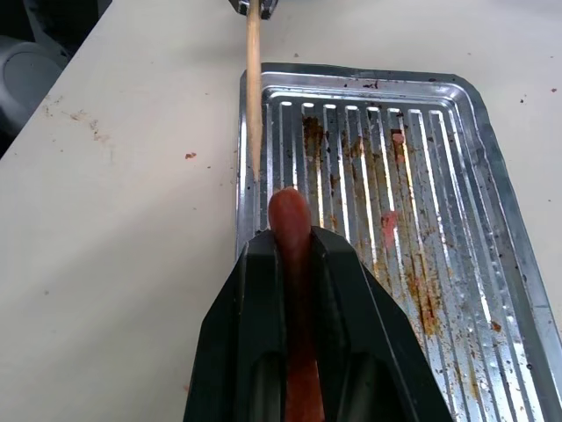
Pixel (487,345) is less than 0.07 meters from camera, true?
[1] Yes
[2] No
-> [2] No
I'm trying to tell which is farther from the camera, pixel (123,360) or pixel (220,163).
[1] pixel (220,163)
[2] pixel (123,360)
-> [1] pixel (220,163)
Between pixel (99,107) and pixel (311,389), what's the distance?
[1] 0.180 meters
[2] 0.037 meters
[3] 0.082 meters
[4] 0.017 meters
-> [1] 0.180 meters
